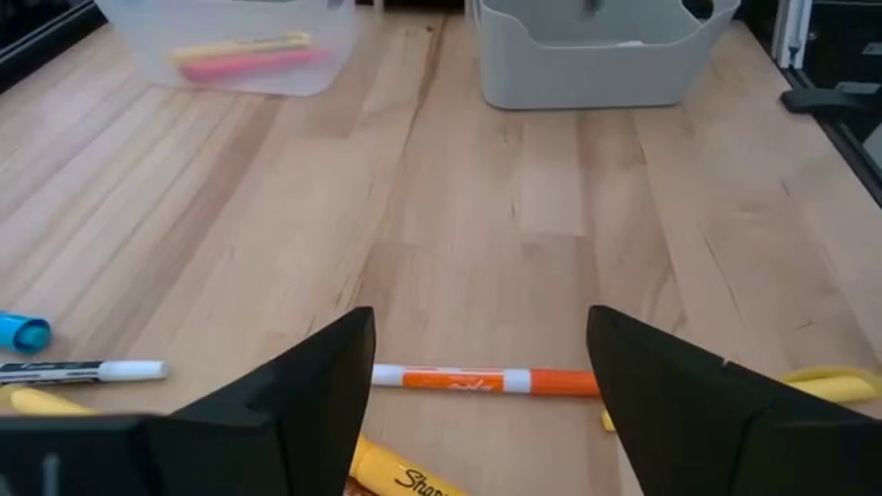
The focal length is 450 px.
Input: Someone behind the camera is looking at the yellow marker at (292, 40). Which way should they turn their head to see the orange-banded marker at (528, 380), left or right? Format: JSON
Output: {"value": "right"}
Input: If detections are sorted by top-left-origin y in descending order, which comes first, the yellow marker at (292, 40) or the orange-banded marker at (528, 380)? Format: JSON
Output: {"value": "the orange-banded marker"}
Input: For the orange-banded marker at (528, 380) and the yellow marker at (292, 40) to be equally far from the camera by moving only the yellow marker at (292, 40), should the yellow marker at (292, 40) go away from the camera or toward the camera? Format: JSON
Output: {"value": "toward the camera"}
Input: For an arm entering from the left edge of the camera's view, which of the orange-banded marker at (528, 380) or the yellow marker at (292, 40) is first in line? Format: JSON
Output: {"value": "the yellow marker"}
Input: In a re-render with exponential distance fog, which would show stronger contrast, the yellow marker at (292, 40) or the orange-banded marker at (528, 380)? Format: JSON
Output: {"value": "the orange-banded marker"}
